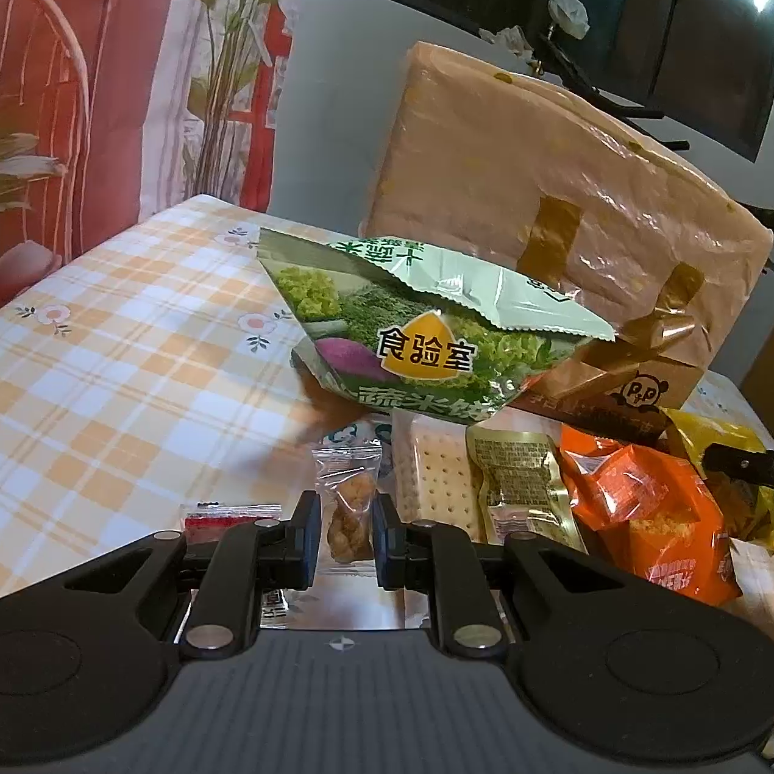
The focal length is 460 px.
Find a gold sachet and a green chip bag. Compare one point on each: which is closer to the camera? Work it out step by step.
Gold sachet: pixel (521, 488), depth ≈ 21.3 cm
Green chip bag: pixel (415, 342), depth ≈ 18.7 cm
Compare the depths: 18.7 < 21.3
Closer: green chip bag
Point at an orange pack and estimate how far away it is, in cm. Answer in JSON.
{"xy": [653, 518], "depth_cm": 19.2}
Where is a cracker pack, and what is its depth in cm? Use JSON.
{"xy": [436, 482], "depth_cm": 20.5}
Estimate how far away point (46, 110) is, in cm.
28.6
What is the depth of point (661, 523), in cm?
18.6
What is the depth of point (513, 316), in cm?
17.5
